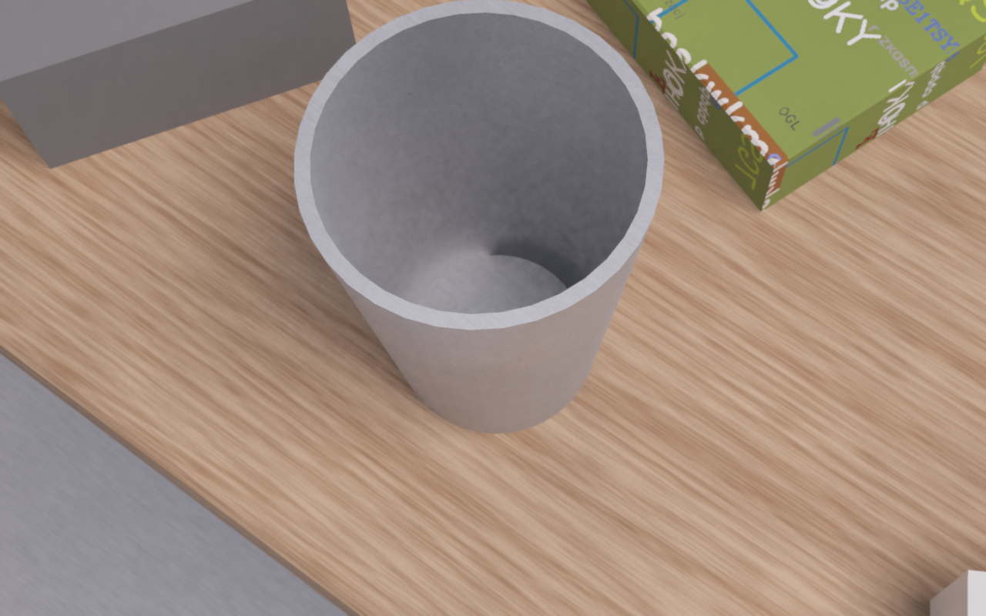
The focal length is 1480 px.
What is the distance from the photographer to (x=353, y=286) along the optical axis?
0.264 meters

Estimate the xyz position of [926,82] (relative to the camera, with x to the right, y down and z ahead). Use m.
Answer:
(0.107, -0.055, 0.364)

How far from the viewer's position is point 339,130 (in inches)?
11.33

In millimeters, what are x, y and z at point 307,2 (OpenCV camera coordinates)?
(-45, -74, 358)

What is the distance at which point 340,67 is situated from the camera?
0.922ft

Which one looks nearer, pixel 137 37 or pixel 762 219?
pixel 137 37

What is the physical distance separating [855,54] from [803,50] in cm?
1.3

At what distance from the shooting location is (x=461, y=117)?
0.314 metres

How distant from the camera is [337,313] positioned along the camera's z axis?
366mm

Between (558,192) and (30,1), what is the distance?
5.32 inches

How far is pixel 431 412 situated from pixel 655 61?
106mm

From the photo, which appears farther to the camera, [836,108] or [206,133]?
[206,133]

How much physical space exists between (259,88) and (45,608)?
32.90 inches

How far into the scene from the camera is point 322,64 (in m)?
0.384

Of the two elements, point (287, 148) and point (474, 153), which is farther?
point (287, 148)

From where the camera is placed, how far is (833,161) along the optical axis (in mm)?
372

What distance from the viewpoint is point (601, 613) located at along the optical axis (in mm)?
336

